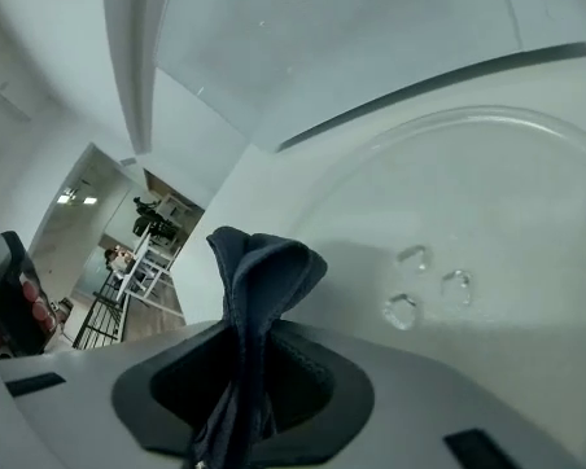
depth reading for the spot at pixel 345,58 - 15.0 cm.
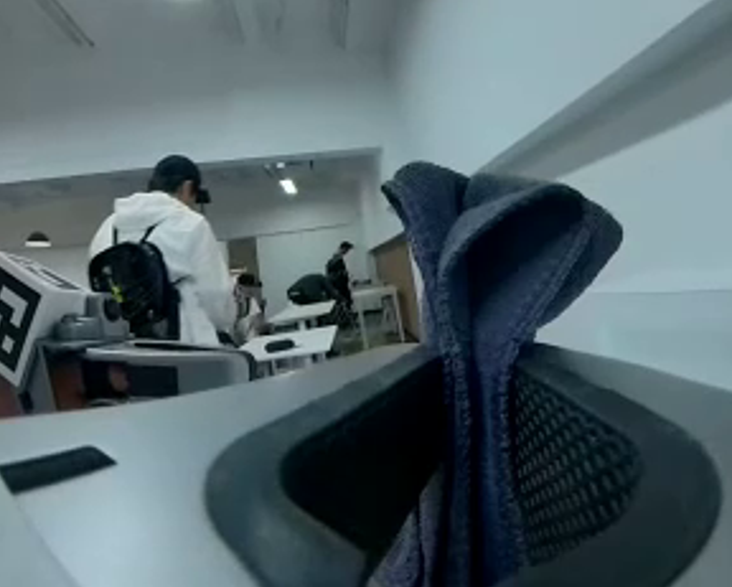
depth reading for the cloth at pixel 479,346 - 10.0 cm.
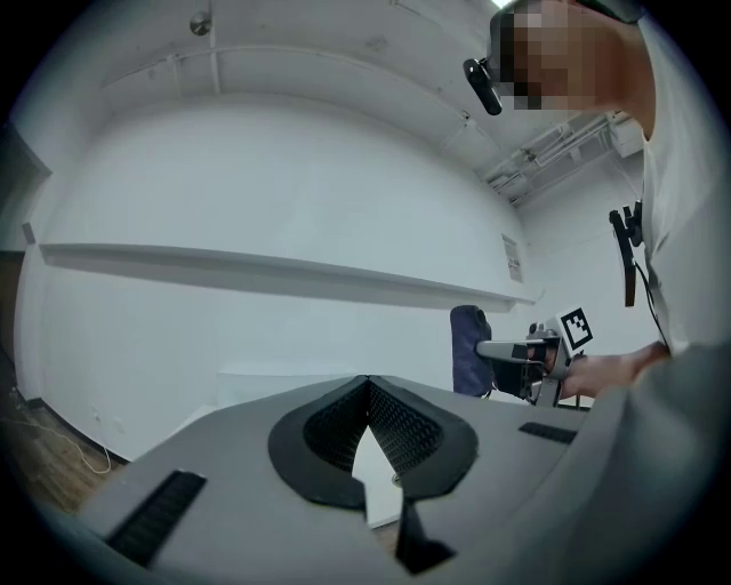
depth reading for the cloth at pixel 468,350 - 23.4 cm.
